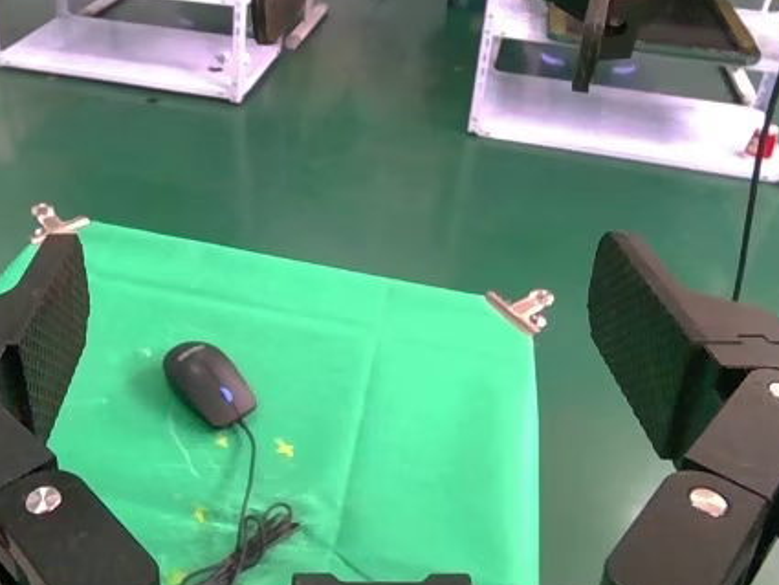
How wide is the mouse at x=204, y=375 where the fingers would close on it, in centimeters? Approx. 6cm
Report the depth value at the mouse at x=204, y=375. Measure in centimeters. Approx. 75cm
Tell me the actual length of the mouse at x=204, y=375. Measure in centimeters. Approx. 9cm
